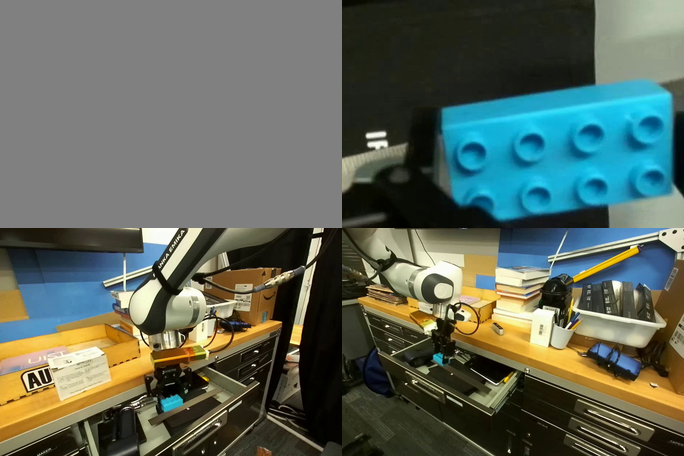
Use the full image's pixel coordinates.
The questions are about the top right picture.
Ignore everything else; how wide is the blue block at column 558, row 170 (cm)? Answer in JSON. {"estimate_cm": 3.7}
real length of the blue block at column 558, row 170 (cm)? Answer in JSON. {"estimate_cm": 6.8}
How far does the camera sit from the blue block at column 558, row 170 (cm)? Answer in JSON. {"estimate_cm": 16.0}
